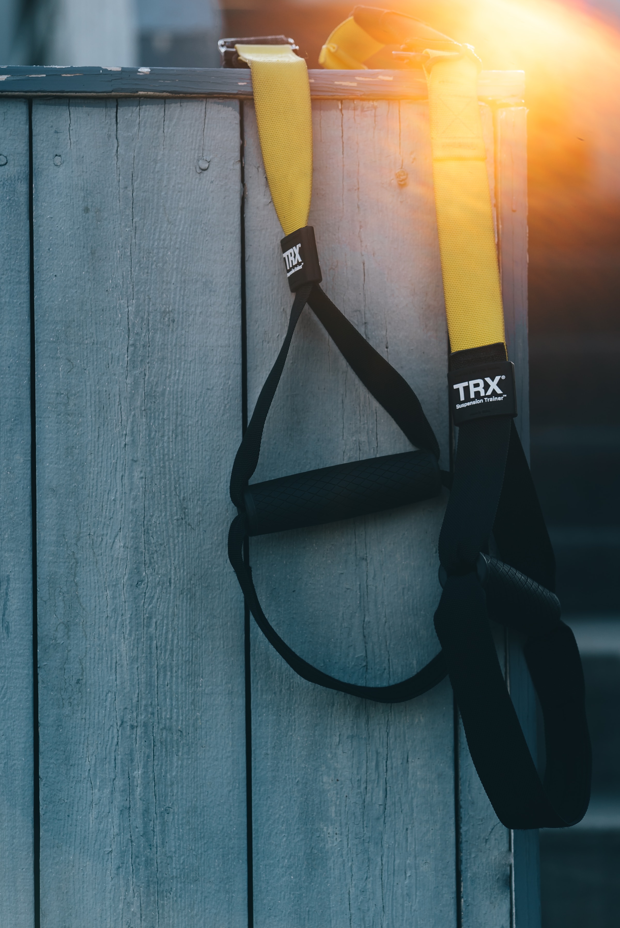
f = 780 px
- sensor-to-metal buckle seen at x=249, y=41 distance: 544 mm.
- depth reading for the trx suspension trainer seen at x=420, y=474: 501 mm.
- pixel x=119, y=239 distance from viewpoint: 516 mm.
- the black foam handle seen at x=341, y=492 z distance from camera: 493 mm.
